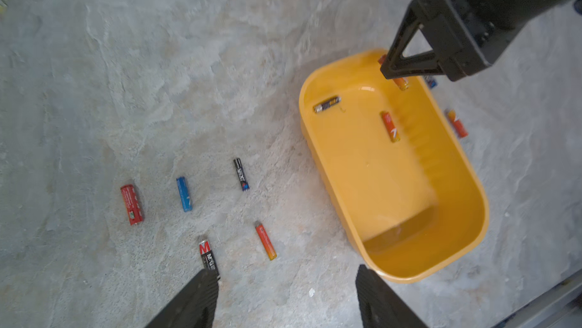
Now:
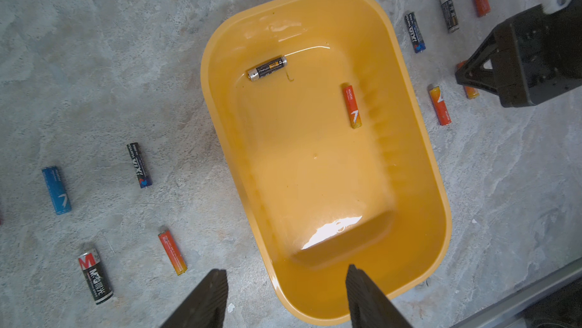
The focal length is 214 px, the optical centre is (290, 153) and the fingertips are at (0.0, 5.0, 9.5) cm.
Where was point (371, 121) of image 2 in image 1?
[406, 136]
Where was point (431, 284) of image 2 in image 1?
[481, 272]
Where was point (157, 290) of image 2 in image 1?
[252, 275]
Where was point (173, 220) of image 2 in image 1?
[264, 216]
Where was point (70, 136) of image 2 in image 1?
[193, 156]
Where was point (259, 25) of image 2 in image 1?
[327, 75]
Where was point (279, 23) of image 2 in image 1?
[337, 74]
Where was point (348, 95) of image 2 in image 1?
[386, 119]
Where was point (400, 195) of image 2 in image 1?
[440, 191]
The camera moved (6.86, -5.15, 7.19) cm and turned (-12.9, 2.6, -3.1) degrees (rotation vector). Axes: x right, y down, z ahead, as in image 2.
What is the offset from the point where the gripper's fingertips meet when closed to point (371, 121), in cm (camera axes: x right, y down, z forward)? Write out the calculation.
In image 1: (406, 136)
Lens distortion: small
Without the rotation = (406, 136) rotated by (12.9, -2.6, 3.1) degrees = (400, 93)
Disparity in x = 400 - 371 = 29 px
Pixels from centre = 400 - 290 = 110 px
Depth = (focal length * move right - pixels from centre * move ahead) / disparity = (214 * 6.86 - 110 * 7.19) / 29 = (1468.04 - 790.9) / 29 = 677.14 / 29 = 23.3 cm
Right of the camera ≈ 8.9 cm
Down from the camera ≈ -3.3 cm
Offset = (right, down, depth) - fingertips = (8.9, -3.3, 23.3) - (0.0, 5.0, 9.5) = (8.9, -8.3, 13.8) cm
Between the fingers? no
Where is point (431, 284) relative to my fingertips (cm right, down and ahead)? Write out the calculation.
In image 1: (481, 272)
Lens distortion: small
Without the rotation = (481, 272) rotated by (12.9, -2.6, 3.1) degrees = (443, 220)
Disparity in y = 220 - 284 = -64 px
Pixels from centre = 220 - 153 = 67 px
Depth = (focal length * move down - pixels from centre * move ahead) / disparity = (214 * (-5.15) - 67 * 7.19) / (-64) = (-1102.1 - 481.73) / (-64) = -1583.83 / (-64) = 24.7 cm
Right of the camera ≈ 16.4 cm
Down from the camera ≈ 14.2 cm
Offset = (right, down, depth) - fingertips = (16.4, 14.2, 24.7) - (0.0, 5.0, 9.5) = (16.4, 9.2, 15.2) cm
Between the fingers? no
